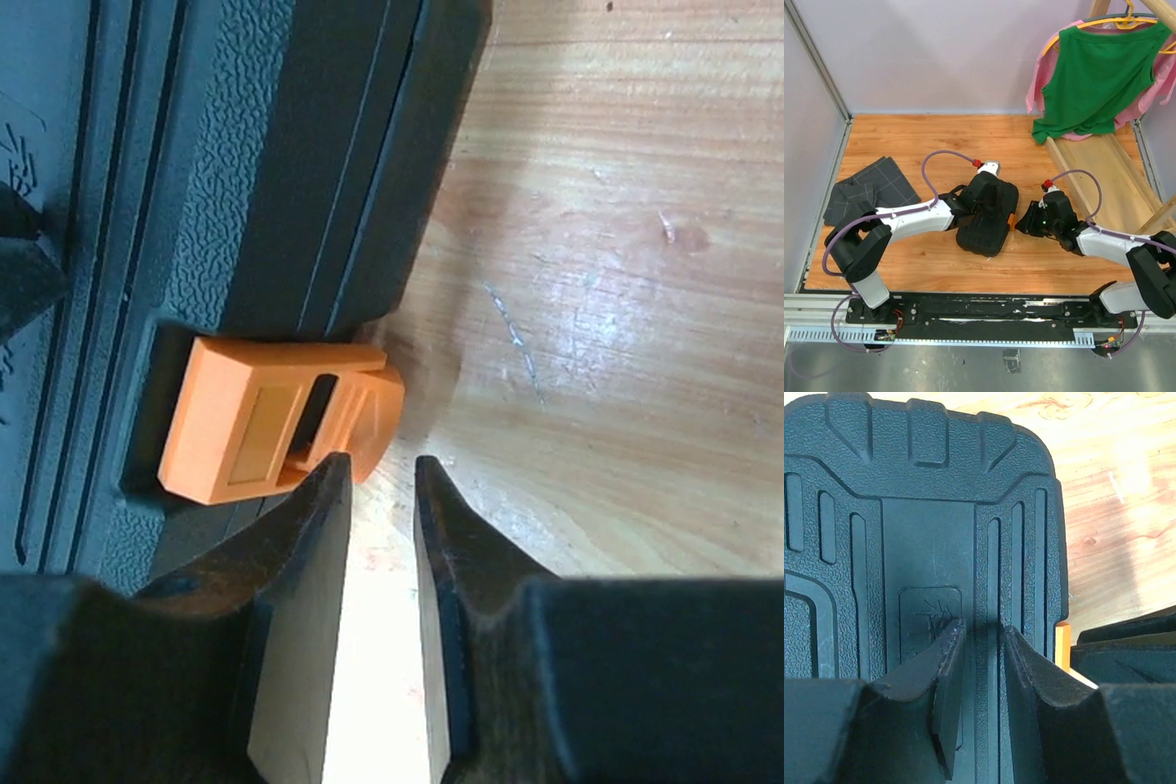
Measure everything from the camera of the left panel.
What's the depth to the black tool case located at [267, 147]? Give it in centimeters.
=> approx. 10.5 centimeters
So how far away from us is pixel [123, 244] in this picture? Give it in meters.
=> approx. 0.123 meters
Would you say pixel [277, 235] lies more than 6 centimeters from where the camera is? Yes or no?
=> yes
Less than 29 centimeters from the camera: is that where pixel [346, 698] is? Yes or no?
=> yes
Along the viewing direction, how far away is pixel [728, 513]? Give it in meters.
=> approx. 0.128 meters
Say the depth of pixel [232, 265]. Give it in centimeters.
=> approx. 11.3 centimeters
